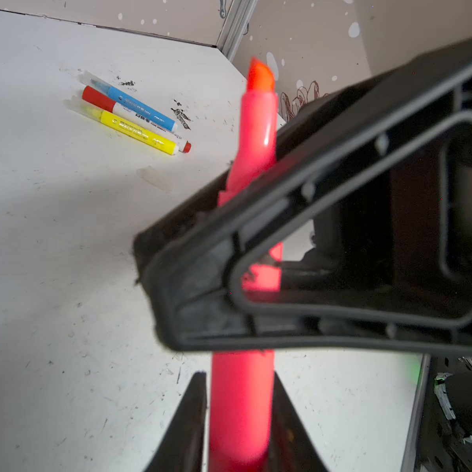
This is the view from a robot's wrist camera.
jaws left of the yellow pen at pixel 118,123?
No.
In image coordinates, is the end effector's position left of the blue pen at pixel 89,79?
No.
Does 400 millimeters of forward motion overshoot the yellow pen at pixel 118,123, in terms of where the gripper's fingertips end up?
Yes.
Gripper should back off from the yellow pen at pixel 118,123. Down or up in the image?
Down.
